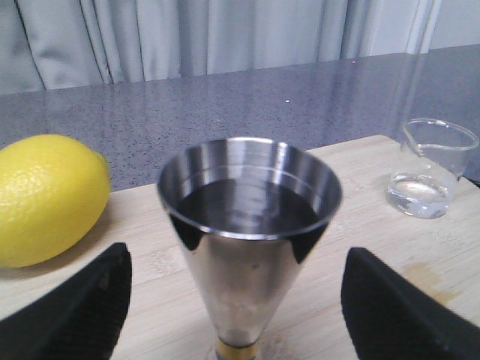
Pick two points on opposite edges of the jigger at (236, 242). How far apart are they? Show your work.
True size ~ 3.9 cm
Edge pixels: (162, 203), (297, 274)
Size in the image = sqrt((297 - 162)**2 + (274 - 203)**2) = 153 px
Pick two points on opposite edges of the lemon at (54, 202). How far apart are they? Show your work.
True size ~ 7.0 cm
Edge pixels: (54, 134), (54, 256)
Size in the image = 256 - 134 = 122 px
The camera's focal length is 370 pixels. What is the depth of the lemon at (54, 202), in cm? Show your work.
Depth = focal length * true size / size in the image = 370 * 7.0 / 122 = 21.2 cm
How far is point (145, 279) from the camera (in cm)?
21.3
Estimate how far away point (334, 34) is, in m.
0.75
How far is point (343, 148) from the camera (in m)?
0.38
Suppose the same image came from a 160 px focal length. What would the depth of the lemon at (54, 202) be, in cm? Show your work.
Depth = focal length * true size / size in the image = 160 * 7.0 / 122 = 9.2 cm
